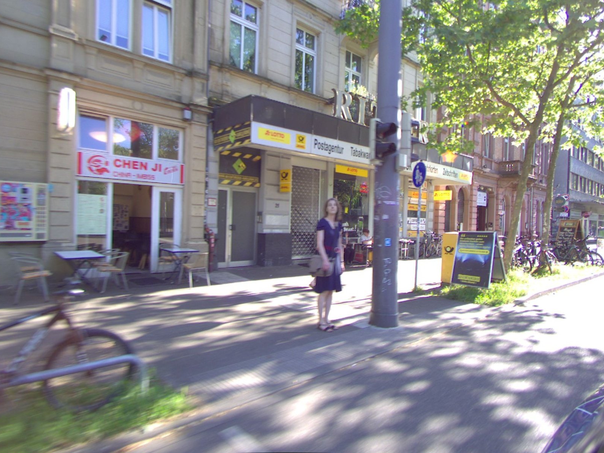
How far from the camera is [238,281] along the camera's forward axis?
872cm

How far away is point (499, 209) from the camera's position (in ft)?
75.3

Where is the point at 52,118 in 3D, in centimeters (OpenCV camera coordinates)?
(-502, -209, 731)

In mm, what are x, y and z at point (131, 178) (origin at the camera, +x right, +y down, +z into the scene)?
(-3970, -1080, 8562)

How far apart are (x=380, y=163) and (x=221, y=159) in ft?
19.8

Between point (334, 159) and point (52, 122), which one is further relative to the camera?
point (334, 159)

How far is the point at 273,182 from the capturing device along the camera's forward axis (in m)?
11.4

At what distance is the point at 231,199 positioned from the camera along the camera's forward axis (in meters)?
10.7

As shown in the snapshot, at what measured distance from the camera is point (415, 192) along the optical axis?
662 inches

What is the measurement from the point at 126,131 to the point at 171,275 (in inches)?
135

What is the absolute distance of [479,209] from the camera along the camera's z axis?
2075 centimetres

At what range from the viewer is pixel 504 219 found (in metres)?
24.5

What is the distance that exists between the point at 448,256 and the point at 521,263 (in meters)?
4.28

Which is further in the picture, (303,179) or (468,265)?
(303,179)

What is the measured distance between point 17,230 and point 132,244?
4.02 meters

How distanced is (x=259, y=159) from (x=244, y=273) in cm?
348

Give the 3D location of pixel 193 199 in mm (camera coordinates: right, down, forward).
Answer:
(-2767, -655, 9445)

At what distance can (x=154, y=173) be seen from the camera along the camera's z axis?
8.90m

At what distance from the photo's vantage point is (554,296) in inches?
334

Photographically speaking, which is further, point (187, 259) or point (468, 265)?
point (187, 259)

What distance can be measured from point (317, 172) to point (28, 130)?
8.57m

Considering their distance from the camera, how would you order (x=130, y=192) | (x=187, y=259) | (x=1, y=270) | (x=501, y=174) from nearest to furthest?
(x=1, y=270) → (x=187, y=259) → (x=130, y=192) → (x=501, y=174)

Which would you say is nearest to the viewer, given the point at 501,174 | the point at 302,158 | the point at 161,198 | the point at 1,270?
the point at 1,270
